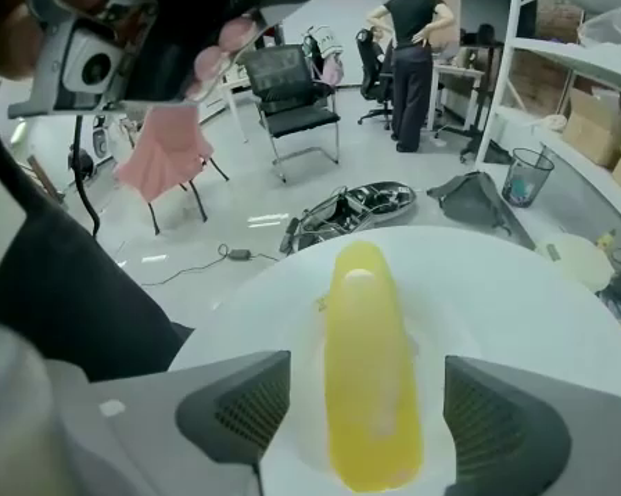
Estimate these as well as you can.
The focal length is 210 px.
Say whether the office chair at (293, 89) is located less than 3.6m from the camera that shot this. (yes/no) yes
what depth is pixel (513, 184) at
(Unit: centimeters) Its depth is about 71.7cm.
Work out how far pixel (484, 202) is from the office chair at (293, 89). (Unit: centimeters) My estimate is 157.8cm.
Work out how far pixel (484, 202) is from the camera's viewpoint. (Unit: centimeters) The camera is 88.0cm from pixel (484, 202).
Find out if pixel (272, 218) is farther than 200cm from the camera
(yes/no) no
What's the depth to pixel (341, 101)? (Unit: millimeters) 3131mm.
